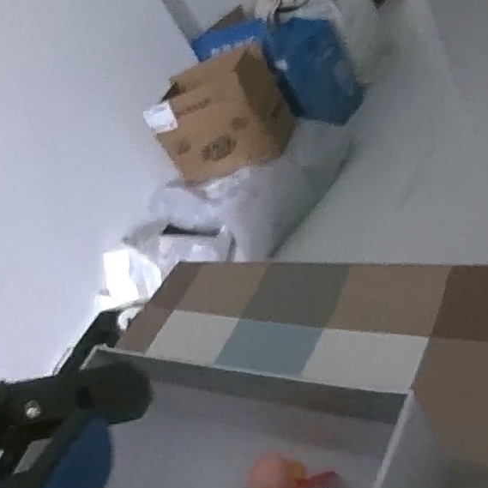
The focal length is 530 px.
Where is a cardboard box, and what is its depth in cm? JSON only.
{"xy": [224, 117], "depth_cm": 109.6}
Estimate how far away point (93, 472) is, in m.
0.096
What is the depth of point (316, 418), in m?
0.211
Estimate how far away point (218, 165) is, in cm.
117.4
